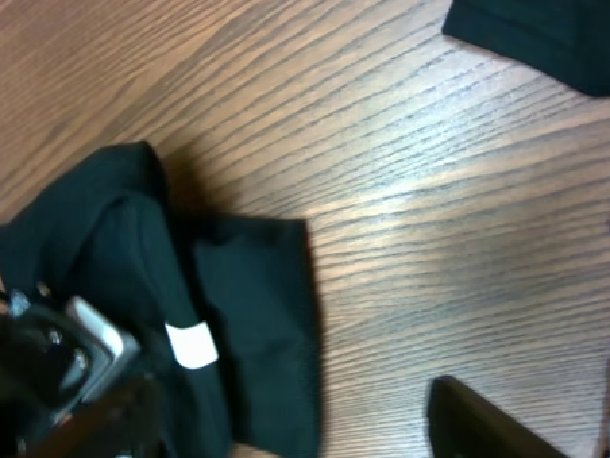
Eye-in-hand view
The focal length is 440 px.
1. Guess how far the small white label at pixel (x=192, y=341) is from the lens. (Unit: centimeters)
About 25.2 cm from the camera.
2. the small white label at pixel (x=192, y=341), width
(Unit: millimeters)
My estimate is 23 mm.
